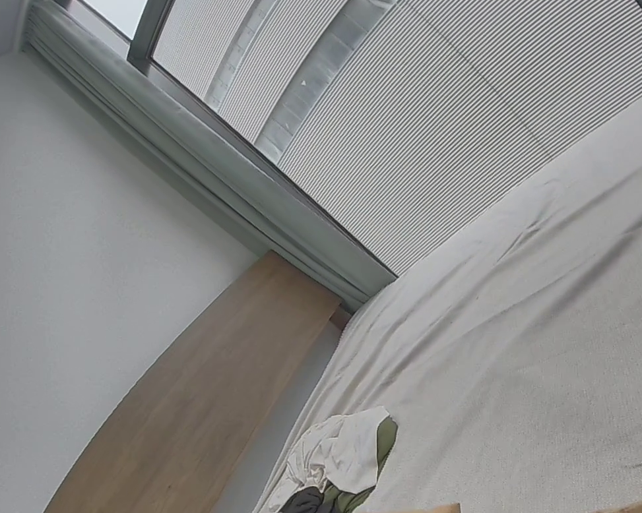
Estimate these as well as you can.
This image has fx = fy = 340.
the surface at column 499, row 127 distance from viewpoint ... 41 inches
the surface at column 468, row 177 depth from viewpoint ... 46 inches
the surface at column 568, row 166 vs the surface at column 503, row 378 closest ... The surface at column 503, row 378
